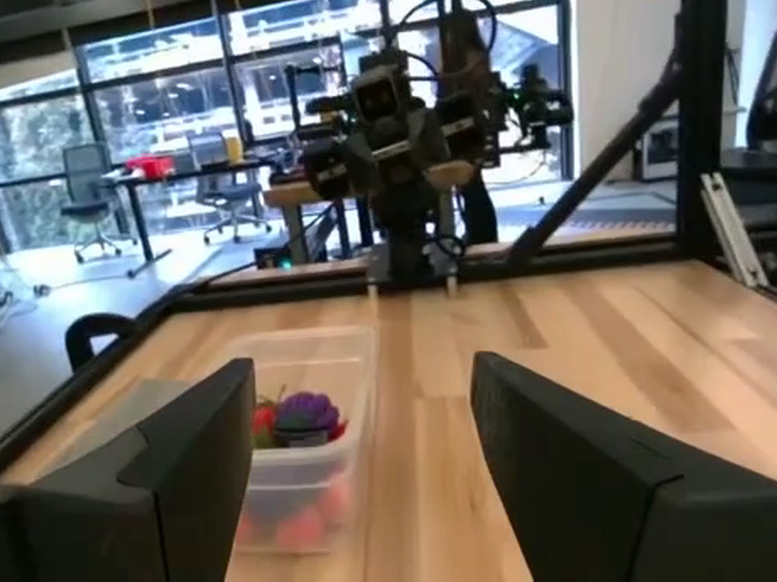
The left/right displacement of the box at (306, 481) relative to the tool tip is 1.2 centimeters to the left.
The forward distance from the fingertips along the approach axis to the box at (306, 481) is 14.6 centimeters.
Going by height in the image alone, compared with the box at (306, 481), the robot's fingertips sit higher.
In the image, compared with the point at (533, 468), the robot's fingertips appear higher.
